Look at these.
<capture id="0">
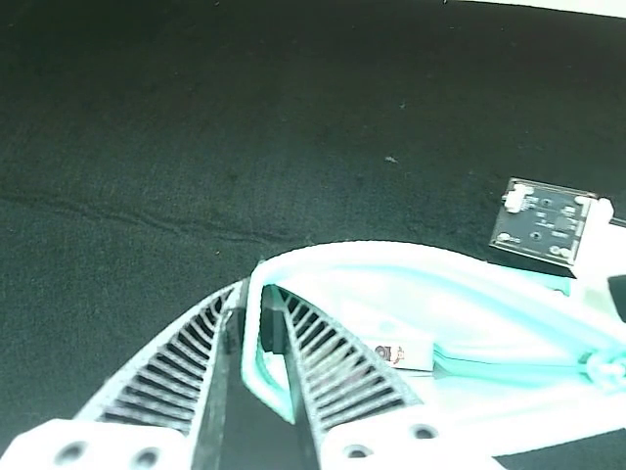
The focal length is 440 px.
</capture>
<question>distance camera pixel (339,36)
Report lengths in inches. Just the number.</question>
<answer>15.9</answer>
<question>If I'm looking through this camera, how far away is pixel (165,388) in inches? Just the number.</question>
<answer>3.7</answer>
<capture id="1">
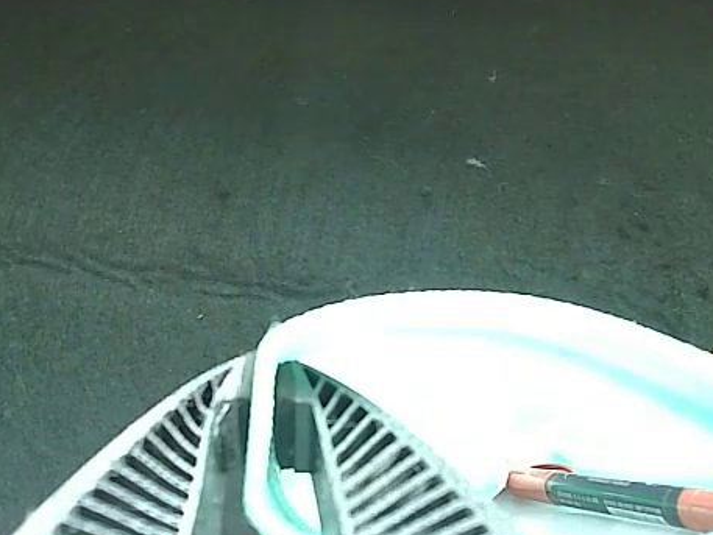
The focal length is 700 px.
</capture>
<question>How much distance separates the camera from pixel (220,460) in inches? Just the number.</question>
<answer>4.5</answer>
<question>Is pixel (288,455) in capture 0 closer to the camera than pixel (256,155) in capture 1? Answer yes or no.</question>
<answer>yes</answer>
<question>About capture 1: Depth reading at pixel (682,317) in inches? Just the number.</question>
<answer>11.1</answer>
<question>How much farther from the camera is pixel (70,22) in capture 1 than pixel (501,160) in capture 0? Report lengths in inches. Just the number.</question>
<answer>5.5</answer>
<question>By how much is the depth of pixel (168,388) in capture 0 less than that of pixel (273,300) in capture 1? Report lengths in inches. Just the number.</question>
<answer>9.6</answer>
